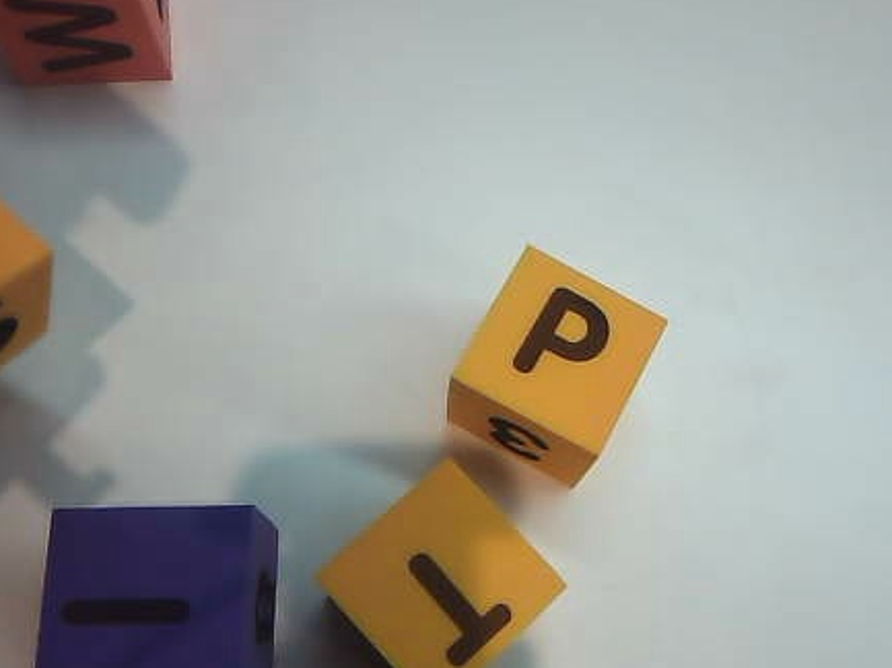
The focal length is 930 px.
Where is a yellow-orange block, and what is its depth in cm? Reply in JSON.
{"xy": [544, 378], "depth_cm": 27.9}
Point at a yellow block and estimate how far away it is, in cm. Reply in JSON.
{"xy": [439, 584], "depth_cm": 25.8}
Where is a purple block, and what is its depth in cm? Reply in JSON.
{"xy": [161, 594], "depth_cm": 24.7}
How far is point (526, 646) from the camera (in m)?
0.306
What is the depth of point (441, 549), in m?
0.261
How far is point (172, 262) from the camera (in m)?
0.322
